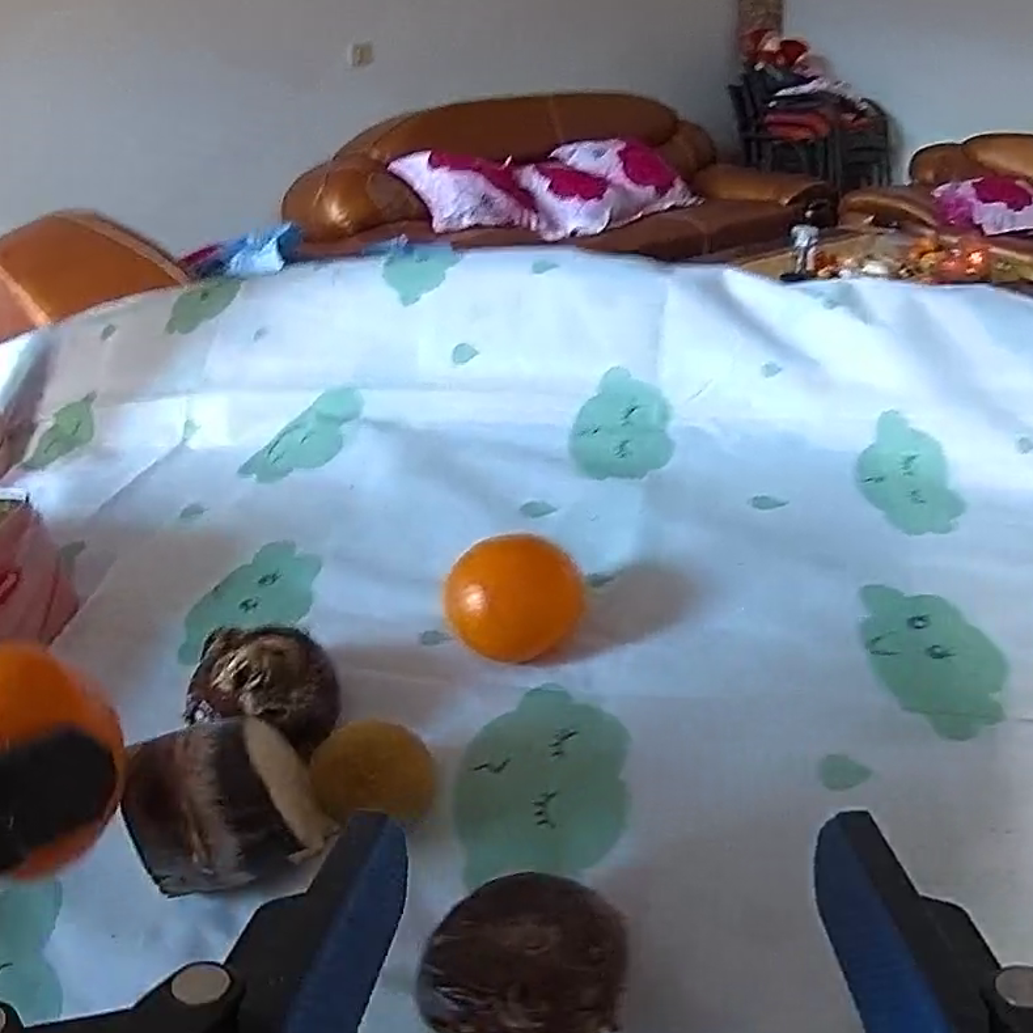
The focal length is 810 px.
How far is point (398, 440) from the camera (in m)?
0.340
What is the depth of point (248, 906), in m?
0.163
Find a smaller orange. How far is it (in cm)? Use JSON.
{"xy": [513, 592], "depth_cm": 21.7}
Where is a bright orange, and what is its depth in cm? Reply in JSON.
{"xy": [11, 693], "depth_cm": 11.6}
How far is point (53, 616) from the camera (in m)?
0.242
